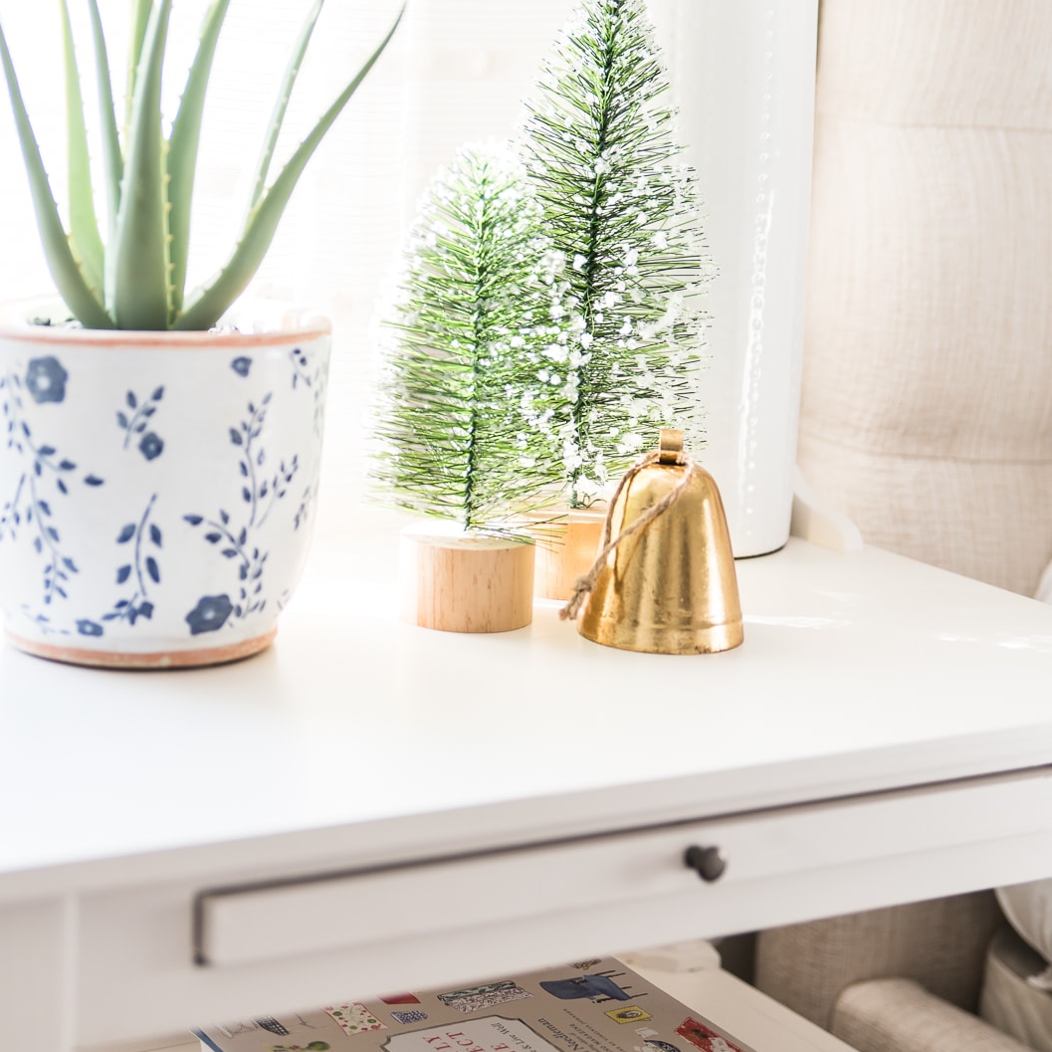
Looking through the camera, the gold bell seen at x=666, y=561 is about 1.31 metres away.
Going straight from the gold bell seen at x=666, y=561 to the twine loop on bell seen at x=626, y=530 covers 0.02 metres.
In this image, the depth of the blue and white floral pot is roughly 1.20 metres.
